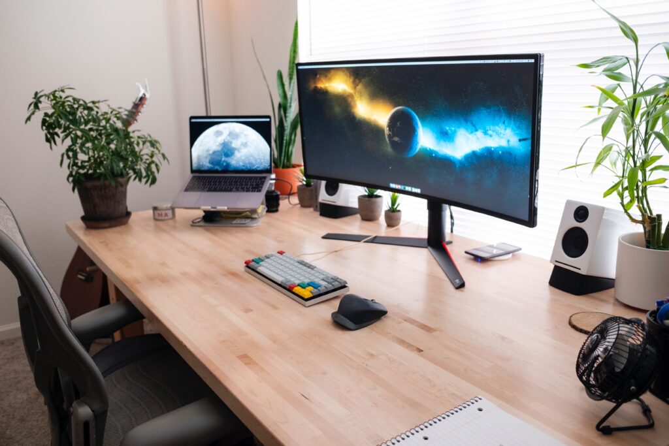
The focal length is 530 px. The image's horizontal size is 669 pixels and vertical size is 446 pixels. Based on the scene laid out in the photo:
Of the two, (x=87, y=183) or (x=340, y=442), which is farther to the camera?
(x=87, y=183)

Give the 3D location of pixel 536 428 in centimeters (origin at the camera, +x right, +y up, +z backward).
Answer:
(29, -30, -77)

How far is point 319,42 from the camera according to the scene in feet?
8.21

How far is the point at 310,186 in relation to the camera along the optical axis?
85.4 inches

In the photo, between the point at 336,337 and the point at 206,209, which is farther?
the point at 206,209

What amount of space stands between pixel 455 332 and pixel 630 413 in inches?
13.4

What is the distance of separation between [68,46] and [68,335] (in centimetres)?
209

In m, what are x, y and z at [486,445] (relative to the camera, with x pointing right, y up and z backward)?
(0.21, -0.31, -0.73)

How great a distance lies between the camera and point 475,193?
4.38 feet

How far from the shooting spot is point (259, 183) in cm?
205

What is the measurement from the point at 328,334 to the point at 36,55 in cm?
220

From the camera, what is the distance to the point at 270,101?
279cm

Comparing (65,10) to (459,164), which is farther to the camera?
(65,10)

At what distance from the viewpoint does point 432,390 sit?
0.87 m

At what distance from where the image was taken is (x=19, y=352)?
2.52 meters

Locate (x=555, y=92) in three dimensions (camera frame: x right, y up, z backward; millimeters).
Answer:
(647, 382, -1543)

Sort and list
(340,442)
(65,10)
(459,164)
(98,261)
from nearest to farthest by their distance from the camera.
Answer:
(340,442), (459,164), (98,261), (65,10)

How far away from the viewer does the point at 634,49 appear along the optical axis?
135 cm

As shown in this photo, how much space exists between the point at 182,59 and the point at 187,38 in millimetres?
120

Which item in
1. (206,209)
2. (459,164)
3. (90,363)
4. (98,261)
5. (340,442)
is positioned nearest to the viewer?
(340,442)

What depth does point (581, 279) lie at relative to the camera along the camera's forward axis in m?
1.24

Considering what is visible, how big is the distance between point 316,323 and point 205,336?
0.23m

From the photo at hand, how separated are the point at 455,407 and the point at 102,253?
4.07ft
